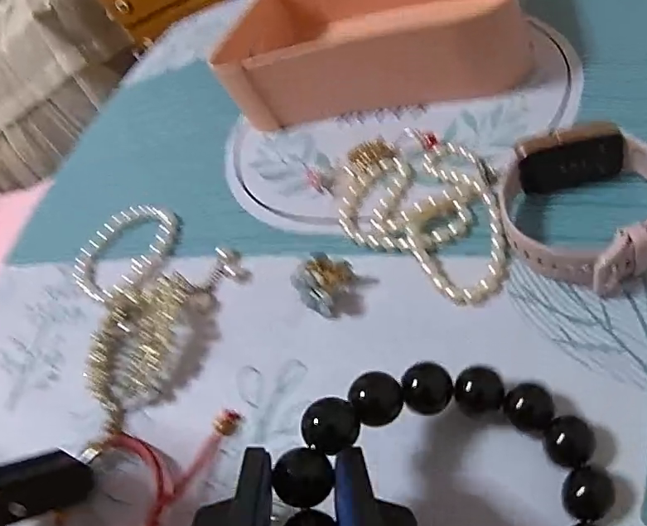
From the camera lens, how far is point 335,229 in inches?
8.65

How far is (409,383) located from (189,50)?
43.8 cm

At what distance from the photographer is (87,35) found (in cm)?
118.8

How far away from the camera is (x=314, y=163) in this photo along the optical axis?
255mm

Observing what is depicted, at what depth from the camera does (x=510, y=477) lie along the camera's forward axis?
0.129 m

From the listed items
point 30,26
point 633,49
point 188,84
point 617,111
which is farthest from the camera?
point 30,26

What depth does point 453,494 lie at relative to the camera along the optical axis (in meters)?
0.133

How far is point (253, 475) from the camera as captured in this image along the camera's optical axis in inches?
3.81

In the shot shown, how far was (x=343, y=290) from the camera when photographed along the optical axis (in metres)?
0.197

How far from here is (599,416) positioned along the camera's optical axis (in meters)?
0.128

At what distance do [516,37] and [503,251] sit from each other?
116mm

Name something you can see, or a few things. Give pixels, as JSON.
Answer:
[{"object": "black bead bracelet", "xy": [474, 388]}]

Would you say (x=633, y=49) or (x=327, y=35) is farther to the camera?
(x=327, y=35)

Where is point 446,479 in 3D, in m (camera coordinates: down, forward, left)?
(0.062, 0.136, -0.037)

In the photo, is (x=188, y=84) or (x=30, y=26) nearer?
(x=188, y=84)

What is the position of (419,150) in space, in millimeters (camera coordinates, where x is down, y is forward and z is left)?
(-52, 228, -44)

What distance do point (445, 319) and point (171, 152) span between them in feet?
0.792

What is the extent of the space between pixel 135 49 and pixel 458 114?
1.265 metres
